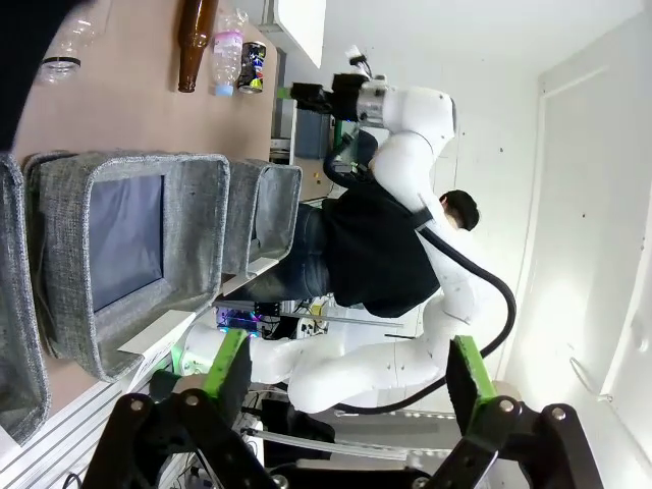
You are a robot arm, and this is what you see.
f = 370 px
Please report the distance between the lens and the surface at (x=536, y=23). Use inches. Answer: 91.0
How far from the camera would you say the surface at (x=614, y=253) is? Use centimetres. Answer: 213.4
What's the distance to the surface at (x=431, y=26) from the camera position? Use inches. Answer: 113.2
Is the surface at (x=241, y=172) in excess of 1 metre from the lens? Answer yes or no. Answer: no
